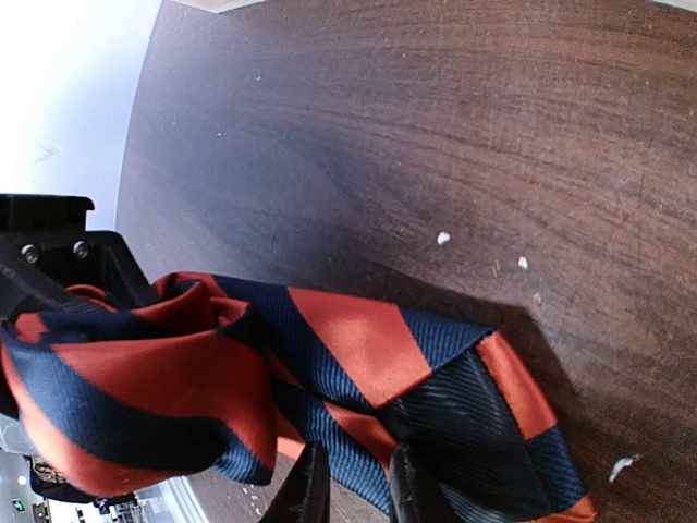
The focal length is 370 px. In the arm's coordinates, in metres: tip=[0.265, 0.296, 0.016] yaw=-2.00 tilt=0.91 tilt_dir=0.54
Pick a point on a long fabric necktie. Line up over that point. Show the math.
Long fabric necktie: at (231, 373)
Going straight down, the gripper lands at: (359, 457)
Offset right in the picture ≈ -0.012 m
Offset up in the picture ≈ 0.028 m
Picture right, in the arm's axes = (cos(yaw), sin(yaw)) = (cos(-2.00), sin(-2.00)) = (-0.416, -0.909)
Picture up, in the arm's axes = (-sin(yaw), cos(yaw)) = (0.909, -0.416)
Move = offset right · picture right + offset up · picture up = -0.012 · (-0.416, -0.909) + 0.028 · (0.909, -0.416) = (0.030, -0.001) m
Target = tip + move = (0.265, 0.296) + (0.030, -0.001) = (0.295, 0.295) m
Distance to move = √(0.030² + (-0.001)²) = 0.030 m
Already lined up (within 0.02 m)? 0.030 ≥ 0.02, so no
